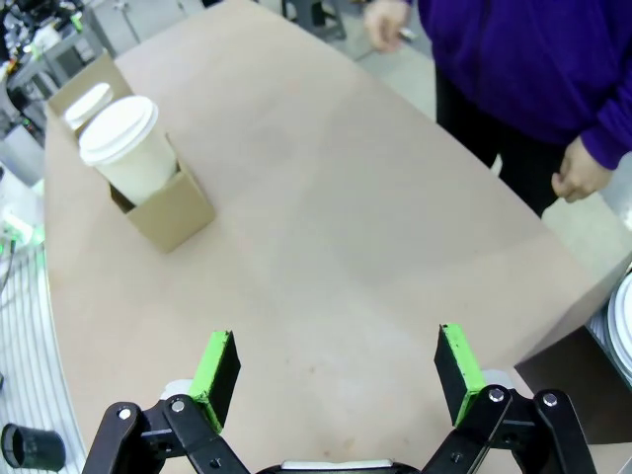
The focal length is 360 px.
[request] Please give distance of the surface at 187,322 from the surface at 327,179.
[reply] Approx. 0.237 m
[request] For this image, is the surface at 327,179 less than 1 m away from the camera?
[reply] Yep
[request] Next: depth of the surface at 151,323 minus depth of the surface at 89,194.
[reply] Approx. -0.129 m
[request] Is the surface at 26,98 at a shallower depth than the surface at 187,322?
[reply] Nope
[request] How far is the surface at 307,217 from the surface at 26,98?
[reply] Approx. 2.235 m
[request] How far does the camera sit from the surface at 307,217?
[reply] Approx. 0.416 m
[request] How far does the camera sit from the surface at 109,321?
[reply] Approx. 0.396 m
